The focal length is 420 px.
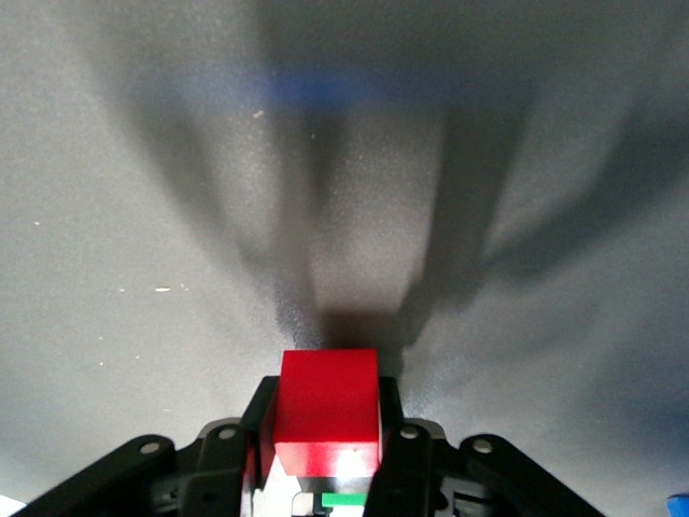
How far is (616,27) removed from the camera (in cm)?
7.6

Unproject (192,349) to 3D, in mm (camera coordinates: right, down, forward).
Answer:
(-64, 37, 172)

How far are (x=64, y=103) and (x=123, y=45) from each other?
0.074 ft

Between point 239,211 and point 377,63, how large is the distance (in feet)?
0.175

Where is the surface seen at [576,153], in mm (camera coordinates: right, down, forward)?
(53, -25, 96)

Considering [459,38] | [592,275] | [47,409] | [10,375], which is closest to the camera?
[459,38]

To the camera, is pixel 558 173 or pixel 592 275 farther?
pixel 592 275

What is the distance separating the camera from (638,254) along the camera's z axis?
11.9cm

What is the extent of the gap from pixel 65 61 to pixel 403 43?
69mm

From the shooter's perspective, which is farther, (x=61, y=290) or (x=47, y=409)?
(x=47, y=409)

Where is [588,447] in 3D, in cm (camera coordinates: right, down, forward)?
(13.6, 10.6, 23.3)

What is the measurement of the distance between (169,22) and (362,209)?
0.059m

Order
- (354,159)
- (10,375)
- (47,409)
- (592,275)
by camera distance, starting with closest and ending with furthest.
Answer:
(354,159), (592,275), (10,375), (47,409)

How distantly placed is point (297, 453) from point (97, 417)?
0.165 meters

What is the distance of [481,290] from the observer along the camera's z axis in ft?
0.441

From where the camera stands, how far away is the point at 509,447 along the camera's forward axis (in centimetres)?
10.8

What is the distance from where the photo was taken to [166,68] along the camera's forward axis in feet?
0.280

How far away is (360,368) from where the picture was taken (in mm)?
144

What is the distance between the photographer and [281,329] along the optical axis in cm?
15.8

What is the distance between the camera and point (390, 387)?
0.484ft

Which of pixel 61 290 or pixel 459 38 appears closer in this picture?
pixel 459 38

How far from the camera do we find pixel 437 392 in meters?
0.190

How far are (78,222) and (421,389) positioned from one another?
0.149 m
